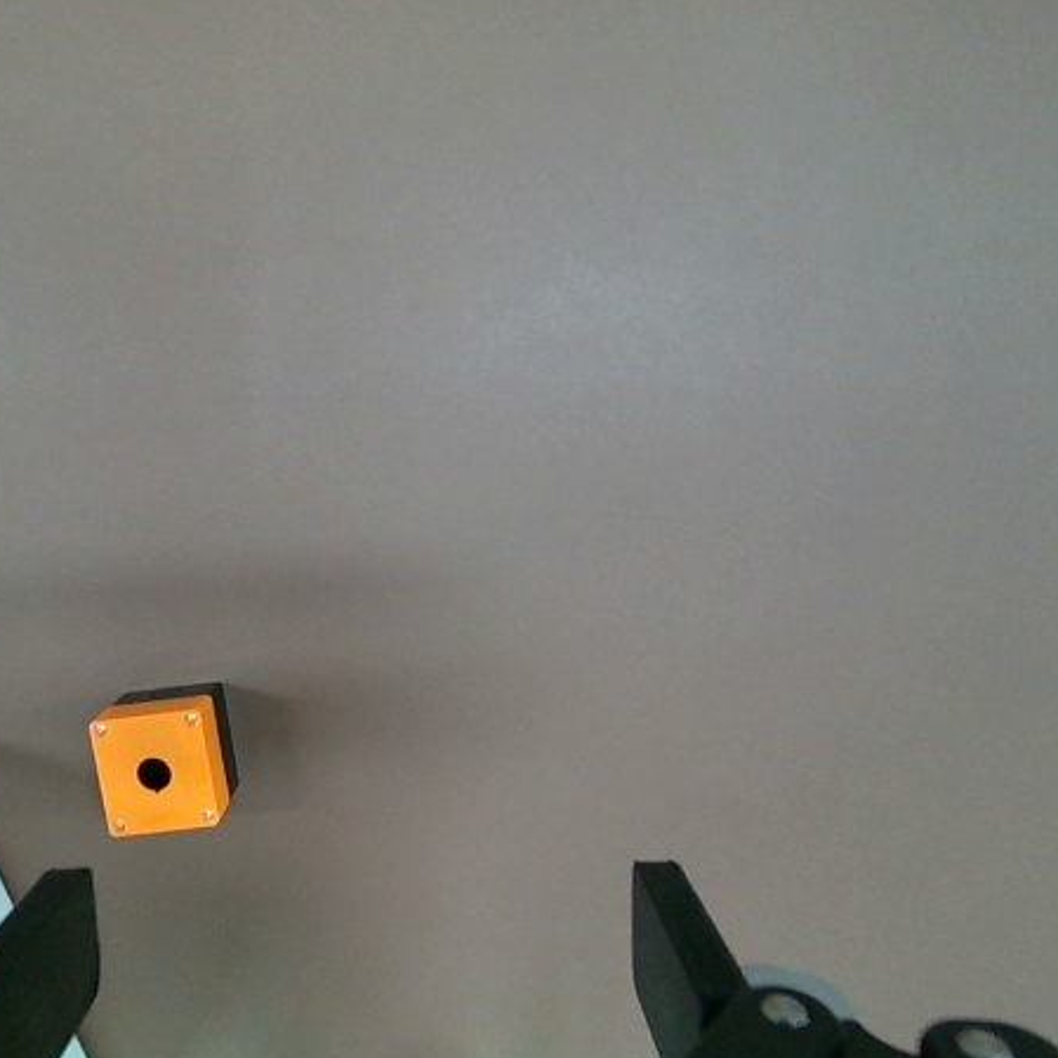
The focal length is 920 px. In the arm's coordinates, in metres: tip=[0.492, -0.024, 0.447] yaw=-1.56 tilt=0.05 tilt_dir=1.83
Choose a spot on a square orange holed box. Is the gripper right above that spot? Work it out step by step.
Square orange holed box: at (166, 759)
Spot straight below the gripper: (432, 548)
Offset right in the picture: about -0.167 m
Offset up in the picture: about -0.124 m
Picture right, in the arm's axes = (cos(yaw), sin(yaw)) = (cos(-1.56), sin(-1.56)) = (0.011, -1.000)
Picture up, in the arm's axes = (-sin(yaw), cos(yaw)) = (1.000, 0.011)
Move = offset right * picture right + offset up * picture up = -0.167 * (0.011, -1.000) + (-0.124) * (1.000, 0.011) = (-0.126, 0.166) m
Goal = tip + move = (0.492, -0.024) + (-0.126, 0.166) = (0.366, 0.142) m
Distance to move = sqrt((-0.126)^2 + 0.166^2) = 0.208 m
Lined up (within 0.02 m)? 0.208 >= 0.02, so no
